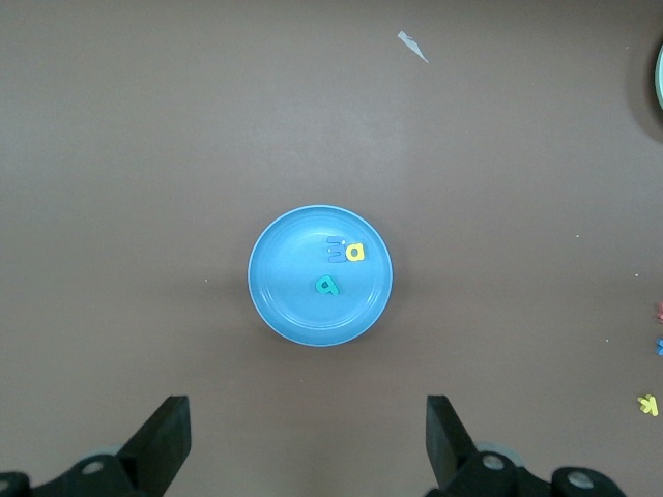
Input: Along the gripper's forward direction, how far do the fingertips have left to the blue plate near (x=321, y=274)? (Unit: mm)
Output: 407 mm
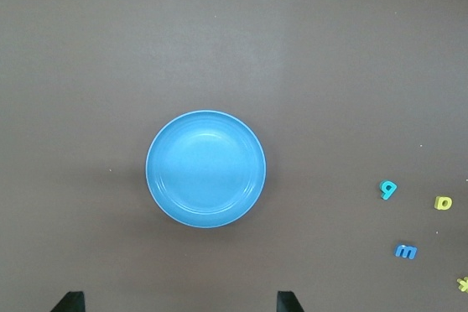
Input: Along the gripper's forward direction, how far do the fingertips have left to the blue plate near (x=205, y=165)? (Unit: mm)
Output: 394 mm
